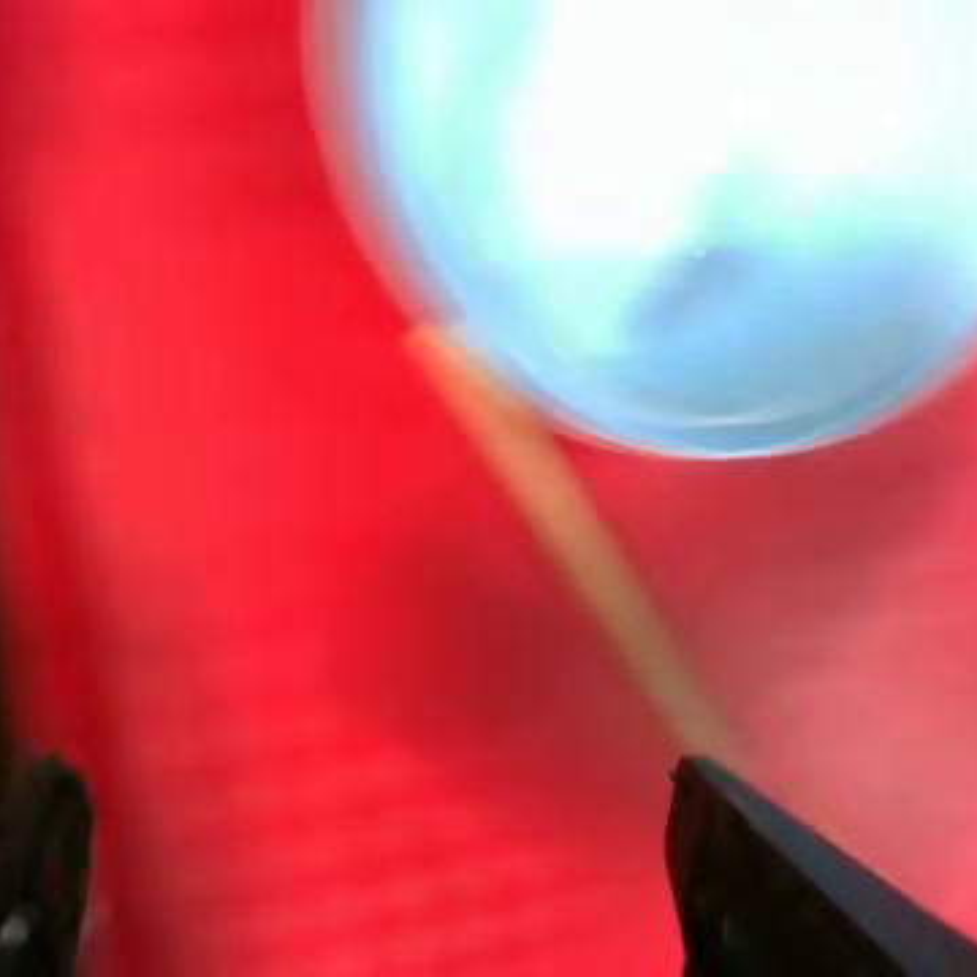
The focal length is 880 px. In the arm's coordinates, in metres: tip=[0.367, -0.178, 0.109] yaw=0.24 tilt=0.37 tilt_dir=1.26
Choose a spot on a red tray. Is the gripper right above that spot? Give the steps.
Red tray: pixel (310, 666)
Where the gripper would land: (281, 565)
Error right in the picture ≈ 0.007 m
Error up in the picture ≈ -0.025 m
Picture right, in the arm's axes = (cos(yaw), sin(yaw)) = (cos(0.24), sin(0.24)) = (0.971, 0.238)
Picture up, in the arm's axes = (-sin(yaw), cos(yaw)) = (-0.238, 0.971)
Move = error right * picture right + error up * picture up = 0.007 * (0.971, 0.238) + (-0.025) * (-0.238, 0.971) = (0.013, -0.023) m
Goal = tip + move = (0.367, -0.178) + (0.013, -0.023) = (0.380, -0.201) m
Length of the move = sqrt(0.013^2 + (-0.023)^2) = 0.026 m
Lined up (within 0.02 m)? 0.026 >= 0.02, so no
